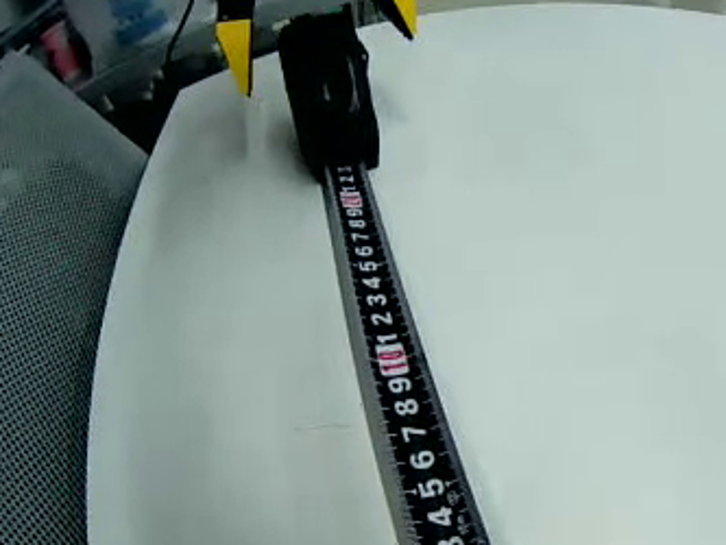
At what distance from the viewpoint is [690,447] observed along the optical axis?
12.6 centimetres

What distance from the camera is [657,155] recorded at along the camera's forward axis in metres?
0.236

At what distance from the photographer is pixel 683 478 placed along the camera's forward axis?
0.394ft

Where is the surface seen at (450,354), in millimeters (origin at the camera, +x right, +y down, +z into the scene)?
(34, 32, 177)

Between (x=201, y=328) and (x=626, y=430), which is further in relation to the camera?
(x=201, y=328)

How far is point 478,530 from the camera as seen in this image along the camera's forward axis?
122 mm

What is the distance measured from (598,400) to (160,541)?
184mm

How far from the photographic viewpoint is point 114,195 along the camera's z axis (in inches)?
13.17

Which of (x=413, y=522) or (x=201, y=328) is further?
(x=201, y=328)

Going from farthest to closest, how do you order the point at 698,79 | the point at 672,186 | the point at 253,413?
the point at 698,79
the point at 672,186
the point at 253,413

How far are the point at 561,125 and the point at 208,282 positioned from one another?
23.1 cm

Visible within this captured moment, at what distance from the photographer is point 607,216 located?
0.683ft

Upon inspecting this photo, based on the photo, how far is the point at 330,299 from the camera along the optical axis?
20.9 cm

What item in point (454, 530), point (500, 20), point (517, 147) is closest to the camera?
point (454, 530)

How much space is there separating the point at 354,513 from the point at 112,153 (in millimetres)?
349

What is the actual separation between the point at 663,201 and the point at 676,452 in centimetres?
14.3

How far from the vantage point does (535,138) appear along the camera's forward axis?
0.862 ft

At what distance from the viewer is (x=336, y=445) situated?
16.2 centimetres

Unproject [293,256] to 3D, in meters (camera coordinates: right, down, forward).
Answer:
(-0.036, -0.009, 0.234)

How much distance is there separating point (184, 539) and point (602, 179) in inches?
10.55

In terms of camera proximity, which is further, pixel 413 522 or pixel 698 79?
pixel 698 79

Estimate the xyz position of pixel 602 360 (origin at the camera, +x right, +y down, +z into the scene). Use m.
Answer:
(0.093, 0.033, 0.159)

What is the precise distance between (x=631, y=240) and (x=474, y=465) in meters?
0.134
